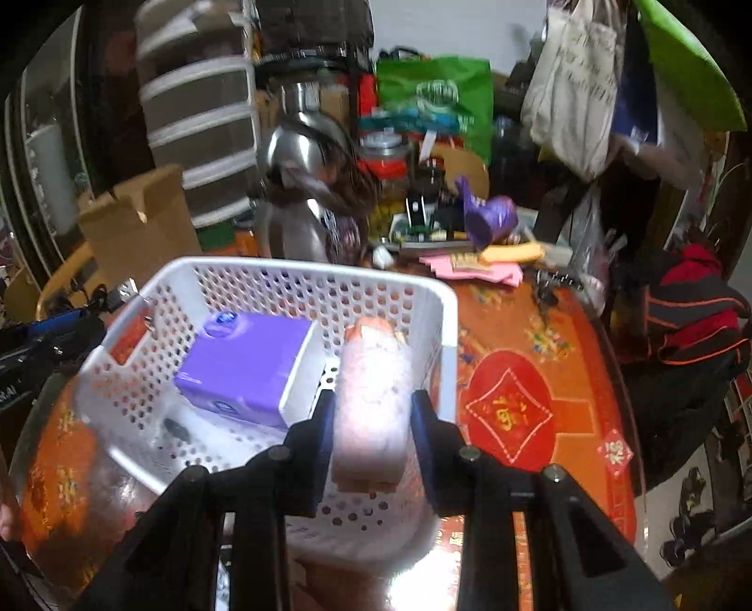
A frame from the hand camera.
How far is the purple box located at column 245, row 362 from the basket located at column 306, row 270? Use inches. No need to be exact.
=> Around 4 in.
Please estimate how far the rolled pale pink cloth located at column 374, row 400 lies from the orange-red patterned cover located at column 513, row 409. Use inches. No need to be exact.
=> About 9 in apart.
Camera-to-rolled pale pink cloth located at column 374, row 400 range? Use inches. No need to be exact.
=> About 4 in.
Estimate the camera's range to the purple box located at column 245, row 362. Use inches. No need to be exact.
=> It's about 9 in away.
